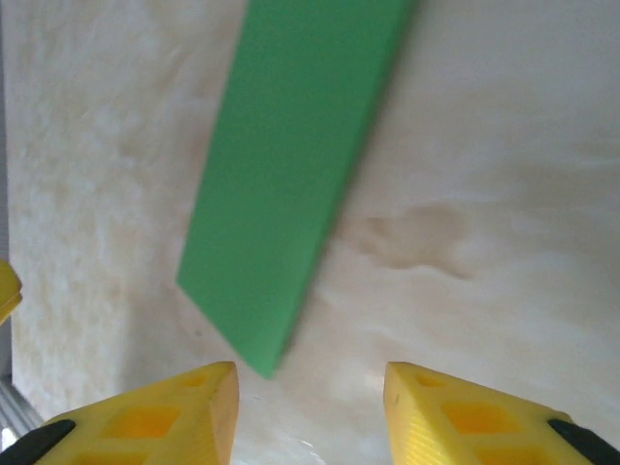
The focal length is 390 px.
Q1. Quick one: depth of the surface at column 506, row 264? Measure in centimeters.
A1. 13.0

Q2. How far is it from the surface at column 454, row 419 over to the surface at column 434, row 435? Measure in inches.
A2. 0.5

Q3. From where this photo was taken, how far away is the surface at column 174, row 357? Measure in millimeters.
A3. 258

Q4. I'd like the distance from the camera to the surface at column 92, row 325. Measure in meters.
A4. 0.335

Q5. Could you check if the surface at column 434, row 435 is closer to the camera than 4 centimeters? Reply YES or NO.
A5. NO.

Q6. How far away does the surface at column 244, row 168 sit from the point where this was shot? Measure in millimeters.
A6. 205

